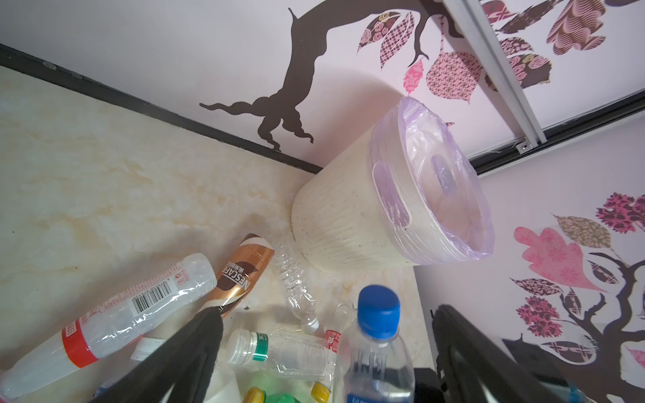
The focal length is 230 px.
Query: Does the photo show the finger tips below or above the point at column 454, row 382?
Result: In the photo, the finger tips are above the point at column 454, row 382.
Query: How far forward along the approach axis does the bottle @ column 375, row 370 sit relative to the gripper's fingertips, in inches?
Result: The along-axis distance from the fingertips to the bottle @ column 375, row 370 works out to 0.9 inches.
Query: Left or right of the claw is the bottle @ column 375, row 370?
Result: To line up with the bottle @ column 375, row 370, the gripper must shift right.
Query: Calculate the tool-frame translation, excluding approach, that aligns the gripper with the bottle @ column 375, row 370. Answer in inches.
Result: The alignment correction needed for the bottle @ column 375, row 370 in gripper coordinates is 1.3 inches to the right and 3.2 inches down.
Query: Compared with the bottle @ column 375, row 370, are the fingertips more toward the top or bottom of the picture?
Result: The fingertips are nearer the top of the picture than the bottle @ column 375, row 370.
